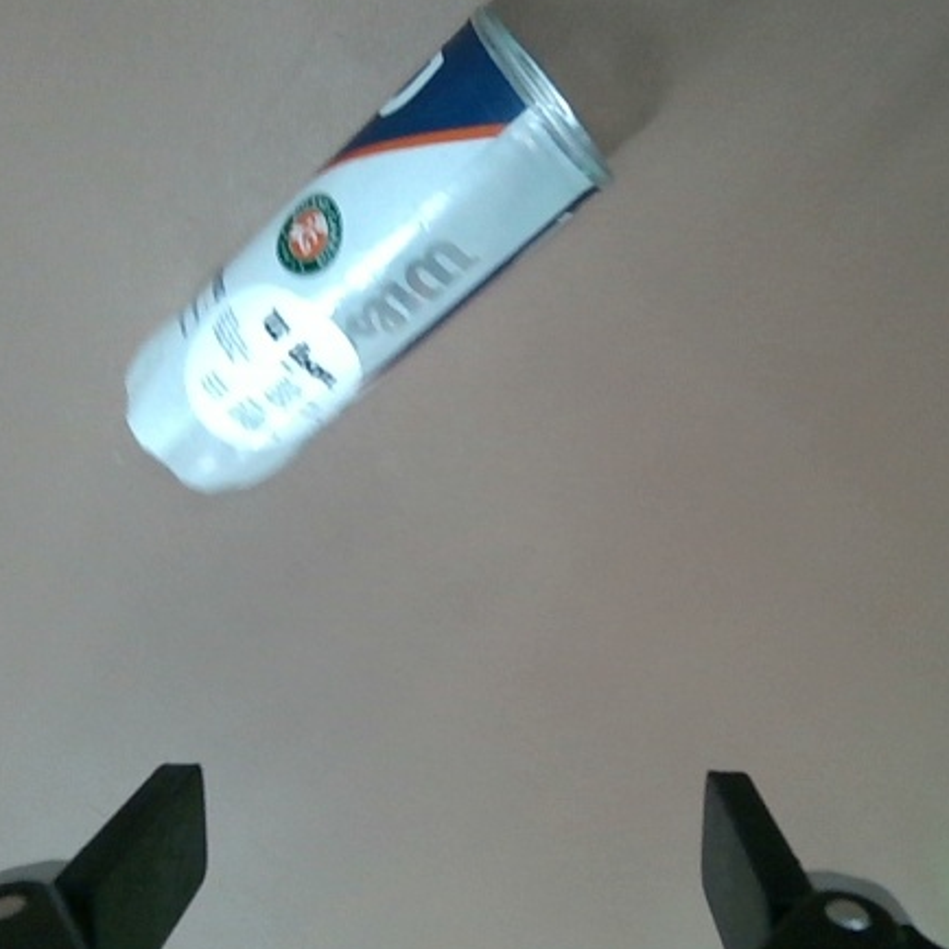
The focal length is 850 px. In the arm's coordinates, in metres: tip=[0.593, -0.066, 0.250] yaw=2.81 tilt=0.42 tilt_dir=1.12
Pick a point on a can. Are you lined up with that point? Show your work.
Can: pixel (475, 160)
Spot straight below the gripper: (512, 361)
Gap right in the image ~ -0.007 m
Gap up in the image ~ 0.096 m
Image right, in the arm's axes = (cos(yaw), sin(yaw)) = (cos(2.81), sin(2.81)) = (-0.946, 0.326)
Image up, in the arm's axes = (-sin(yaw), cos(yaw)) = (-0.326, -0.946)
Move = gap right * image right + gap up * image up = -0.007 * (-0.946, 0.326) + 0.096 * (-0.326, -0.946) = (-0.025, -0.093) m
Goal = tip + move = (0.593, -0.066) + (-0.025, -0.093) = (0.568, -0.159) m
Distance to move = sqrt((-0.025)**2 + (-0.093)**2) = 0.096 m
Lined up (within 0.02 m)? 0.096 >= 0.02, so no
